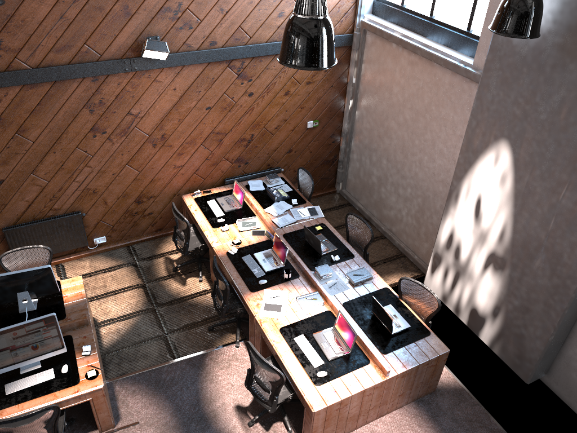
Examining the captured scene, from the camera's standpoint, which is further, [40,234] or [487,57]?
[40,234]

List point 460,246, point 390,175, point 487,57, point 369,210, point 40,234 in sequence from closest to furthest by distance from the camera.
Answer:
1. point 487,57
2. point 460,246
3. point 40,234
4. point 390,175
5. point 369,210

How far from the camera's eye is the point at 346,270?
21.2 ft

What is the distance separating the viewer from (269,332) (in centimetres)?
558

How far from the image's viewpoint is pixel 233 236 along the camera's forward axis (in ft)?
22.8

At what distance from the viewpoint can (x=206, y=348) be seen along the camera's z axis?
6.29 meters

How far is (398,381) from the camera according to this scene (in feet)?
17.4

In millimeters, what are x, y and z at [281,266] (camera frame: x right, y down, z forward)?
(-90, 647, 6408)

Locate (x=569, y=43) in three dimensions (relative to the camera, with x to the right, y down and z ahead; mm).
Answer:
(2522, -1548, 4478)

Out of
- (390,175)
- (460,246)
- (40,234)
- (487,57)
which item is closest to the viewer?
(487,57)

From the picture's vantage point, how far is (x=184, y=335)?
643 centimetres

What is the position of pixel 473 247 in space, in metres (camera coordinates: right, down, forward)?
(2.28, 0.39, 6.18)

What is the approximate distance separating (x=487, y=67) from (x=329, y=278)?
304 cm

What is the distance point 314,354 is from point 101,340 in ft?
9.22

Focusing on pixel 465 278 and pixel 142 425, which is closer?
pixel 142 425

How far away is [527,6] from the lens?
4.25 metres

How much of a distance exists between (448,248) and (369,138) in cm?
243

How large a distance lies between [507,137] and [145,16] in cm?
449

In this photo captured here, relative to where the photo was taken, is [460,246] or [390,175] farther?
[390,175]

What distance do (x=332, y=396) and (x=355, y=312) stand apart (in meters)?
1.18

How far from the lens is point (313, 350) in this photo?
5369 millimetres

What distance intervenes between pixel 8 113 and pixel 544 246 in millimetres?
6314

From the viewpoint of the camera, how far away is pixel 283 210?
7487 millimetres
